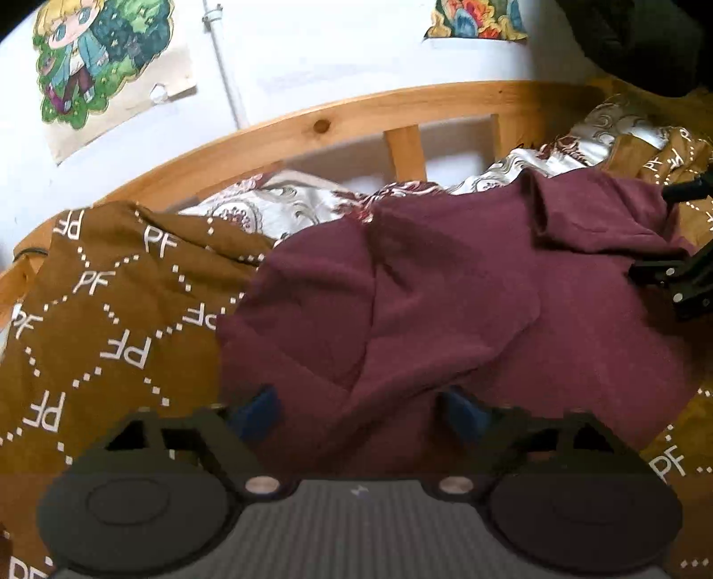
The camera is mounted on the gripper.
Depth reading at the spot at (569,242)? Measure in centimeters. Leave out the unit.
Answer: 23.2
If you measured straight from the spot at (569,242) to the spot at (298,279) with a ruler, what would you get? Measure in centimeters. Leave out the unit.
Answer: 22.1
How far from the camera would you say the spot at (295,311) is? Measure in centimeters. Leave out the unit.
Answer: 22.2
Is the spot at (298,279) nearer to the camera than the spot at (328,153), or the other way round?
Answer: spot at (298,279)
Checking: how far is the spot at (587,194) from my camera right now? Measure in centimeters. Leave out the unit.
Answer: 25.4
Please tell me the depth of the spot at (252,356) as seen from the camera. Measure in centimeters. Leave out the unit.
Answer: 18.5
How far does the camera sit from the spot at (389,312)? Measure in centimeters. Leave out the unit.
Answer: 21.7
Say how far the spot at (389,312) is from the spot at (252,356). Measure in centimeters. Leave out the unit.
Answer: 9.2
